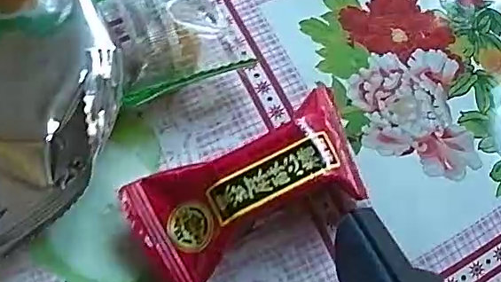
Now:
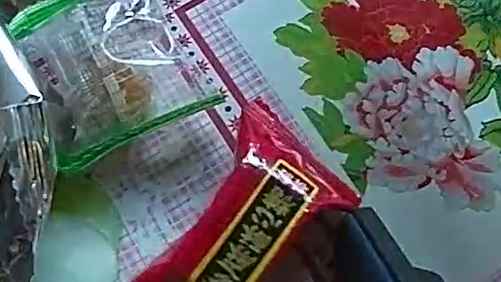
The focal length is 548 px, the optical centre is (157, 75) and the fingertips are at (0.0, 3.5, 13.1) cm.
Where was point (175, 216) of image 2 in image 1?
[205, 151]
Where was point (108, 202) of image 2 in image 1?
[152, 136]
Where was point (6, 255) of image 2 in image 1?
[66, 174]
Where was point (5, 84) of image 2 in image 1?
[85, 35]
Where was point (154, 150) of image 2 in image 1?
[194, 100]
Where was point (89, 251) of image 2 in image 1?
[131, 173]
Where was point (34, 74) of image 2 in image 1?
[108, 30]
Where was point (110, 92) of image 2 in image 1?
[170, 44]
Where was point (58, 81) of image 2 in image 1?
[128, 36]
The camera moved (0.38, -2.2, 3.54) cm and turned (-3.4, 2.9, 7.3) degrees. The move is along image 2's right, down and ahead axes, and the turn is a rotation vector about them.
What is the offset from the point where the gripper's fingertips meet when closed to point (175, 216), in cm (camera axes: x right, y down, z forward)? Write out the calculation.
Same point in image 1: (205, 151)
Lens distortion: small
Without the rotation = (205, 151) rotated by (3.4, -2.9, -7.3) degrees = (184, 113)
Shift in y = 113 - 216 = -103 px
Pixels from centre = 113 - 75 = 38 px
Depth = (focal length * move down - pixels from centre * move ahead) / shift = (548 * (-2.2) - 38 * 3.54) / (-103) = (-1205.6 - 134.52) / (-103) = -1340.12 / (-103) = 13.0 cm
Right of the camera = (x - centre x) * depth / focal length = (175 - 157) * 13.0 / 548 = 0.4 cm
Down from the camera = (y - centre y) * depth / focal length = (216 - 75) * 13.0 / 548 = 3.3 cm
From the fingertips = (right, down, depth) - fingertips = (0.4, 3.3, 13.0) - (0.0, 3.5, 13.1) = (0.4, -0.2, -0.1) cm
Between the fingers? yes
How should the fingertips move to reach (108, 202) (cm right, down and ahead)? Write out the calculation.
Same point in image 1: (152, 136)
Lens distortion: small
Without the rotation = (152, 136) rotated by (3.4, -2.9, -7.3) degrees = (130, 105)
Shift in y = 105 - 202 = -97 px
Pixels from centre = 105 - 75 = 30 px
Depth = (focal length * move down - pixels from centre * move ahead) / shift = (548 * (-2.2) - 30 * 3.54) / (-97) = (-1205.6 - 106.2) / (-97) = -1311.8 / (-97) = 13.5 cm
Right of the camera = (x - centre x) * depth / focal length = (108 - 157) * 13.5 / 548 = -1.2 cm
Down from the camera = (y - centre y) * depth / focal length = (202 - 75) * 13.5 / 548 = 3.1 cm
From the fingertips = (right, down, depth) - fingertips = (-1.2, 3.1, 13.5) - (0.0, 3.5, 13.1) = (-1.2, -0.4, 0.4) cm
Between the fingers? maybe
